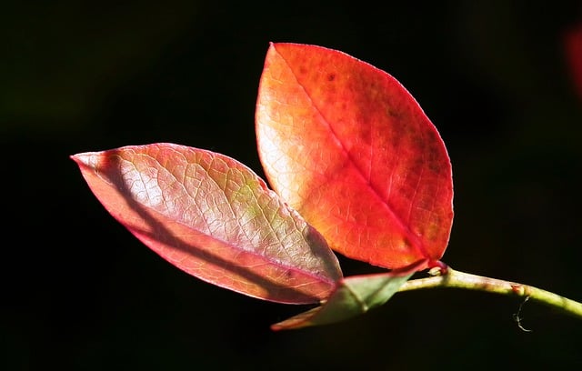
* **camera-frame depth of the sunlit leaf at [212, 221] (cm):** 19.1
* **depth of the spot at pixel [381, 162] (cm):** 19.3
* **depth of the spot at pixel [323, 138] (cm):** 19.5
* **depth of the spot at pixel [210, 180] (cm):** 19.3
